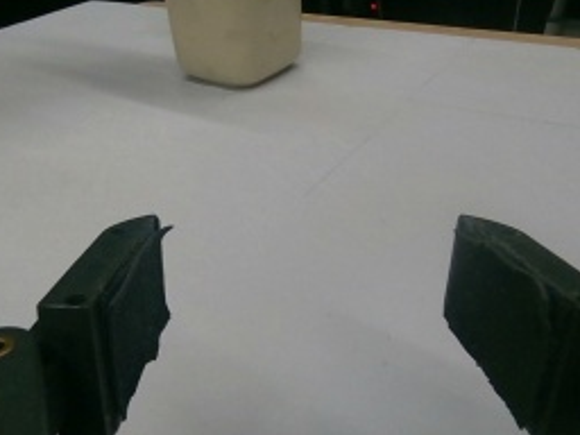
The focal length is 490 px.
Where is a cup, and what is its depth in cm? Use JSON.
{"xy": [232, 21], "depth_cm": 32.7}
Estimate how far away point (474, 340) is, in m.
0.094
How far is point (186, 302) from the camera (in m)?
0.190
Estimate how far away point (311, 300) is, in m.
0.186
